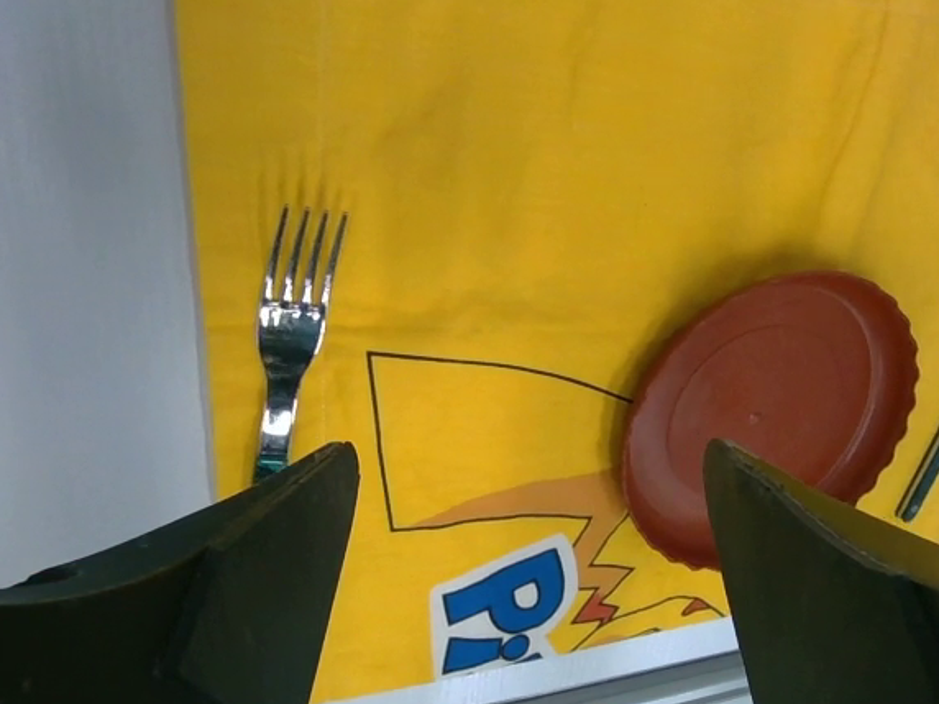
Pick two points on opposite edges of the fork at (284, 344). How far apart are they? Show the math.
Real size ≈ 2.1 cm
Edge pixels: (259, 339), (316, 351)
Apparent size = √((316 - 259)² + (351 - 339)²) = 58 px
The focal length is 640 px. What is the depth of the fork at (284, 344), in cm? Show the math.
Distance from the camera = focal length × real size / apparent size = 640 × 2.1 / 58 = 23.2 cm
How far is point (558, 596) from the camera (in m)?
0.354
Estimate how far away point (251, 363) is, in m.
0.243
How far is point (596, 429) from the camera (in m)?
0.315
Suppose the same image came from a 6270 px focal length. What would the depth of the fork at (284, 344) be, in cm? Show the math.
Distance from the camera = focal length × real size / apparent size = 6270 × 2.1 / 58 = 227.0 cm
